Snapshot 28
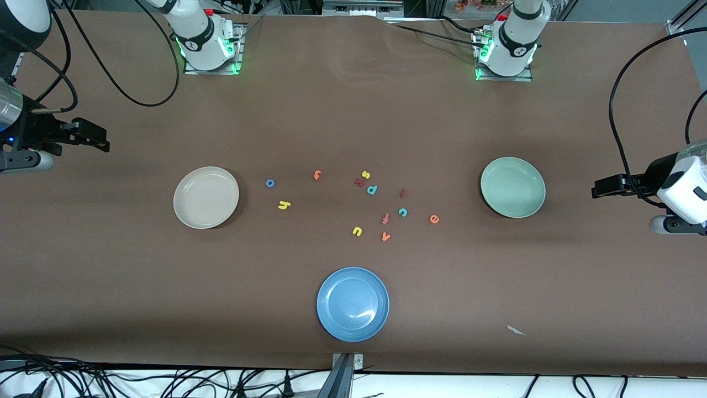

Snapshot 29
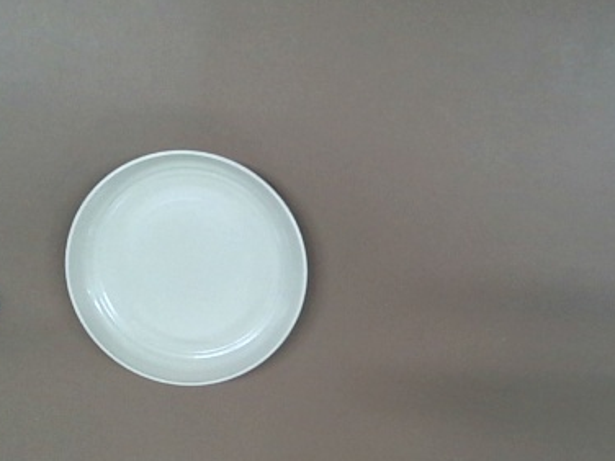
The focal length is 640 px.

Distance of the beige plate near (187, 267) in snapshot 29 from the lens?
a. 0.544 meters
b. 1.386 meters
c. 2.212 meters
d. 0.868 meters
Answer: a.
